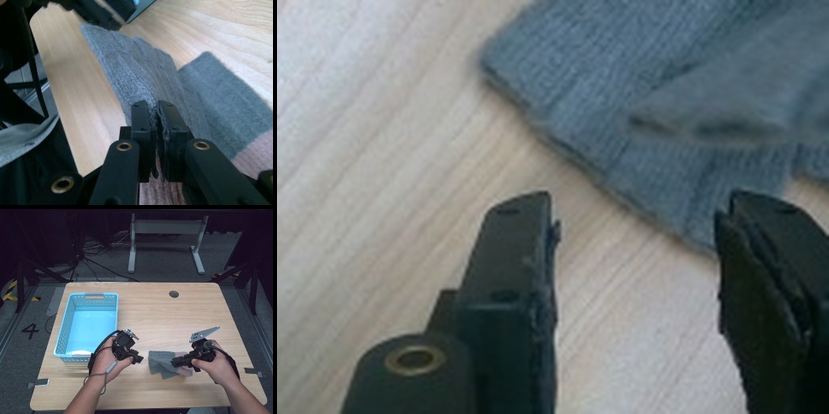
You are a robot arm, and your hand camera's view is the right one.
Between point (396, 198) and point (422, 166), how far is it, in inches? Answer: 0.4
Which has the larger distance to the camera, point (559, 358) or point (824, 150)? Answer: point (824, 150)
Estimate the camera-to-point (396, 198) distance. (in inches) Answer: 6.9
